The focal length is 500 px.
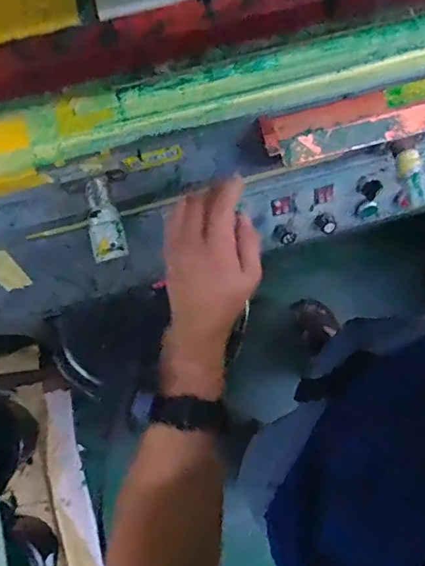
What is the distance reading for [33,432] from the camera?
130.2 centimetres

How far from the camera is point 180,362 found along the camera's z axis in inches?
17.49

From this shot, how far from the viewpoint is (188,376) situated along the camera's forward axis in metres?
0.437

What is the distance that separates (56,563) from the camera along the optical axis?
124.0 centimetres

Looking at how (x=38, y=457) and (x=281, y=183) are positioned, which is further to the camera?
(x=38, y=457)

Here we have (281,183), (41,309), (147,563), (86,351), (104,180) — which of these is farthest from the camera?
(86,351)

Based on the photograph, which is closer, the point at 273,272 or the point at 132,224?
the point at 132,224

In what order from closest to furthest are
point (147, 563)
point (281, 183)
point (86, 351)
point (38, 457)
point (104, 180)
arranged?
point (147, 563), point (104, 180), point (281, 183), point (86, 351), point (38, 457)

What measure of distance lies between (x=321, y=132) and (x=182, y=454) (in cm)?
32.4

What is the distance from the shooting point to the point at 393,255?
4.189 ft

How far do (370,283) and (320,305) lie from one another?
5.79 inches

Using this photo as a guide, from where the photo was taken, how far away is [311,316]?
1392 millimetres

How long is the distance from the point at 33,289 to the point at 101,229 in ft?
0.736

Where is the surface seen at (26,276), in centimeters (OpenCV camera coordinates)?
(-24.1, -1.0, 66.9)

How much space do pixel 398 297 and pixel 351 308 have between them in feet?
0.418

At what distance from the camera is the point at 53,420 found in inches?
52.14

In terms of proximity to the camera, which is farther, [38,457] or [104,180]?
[38,457]

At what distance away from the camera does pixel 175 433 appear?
407 mm

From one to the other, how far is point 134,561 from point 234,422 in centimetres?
106.5

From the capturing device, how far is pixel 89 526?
130.1cm

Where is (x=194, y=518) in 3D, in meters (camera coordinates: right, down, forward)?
(-0.013, 0.167, 0.378)

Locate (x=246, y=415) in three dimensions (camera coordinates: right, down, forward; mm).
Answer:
(93, 351, 1384)

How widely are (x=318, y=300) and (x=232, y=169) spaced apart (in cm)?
88.6
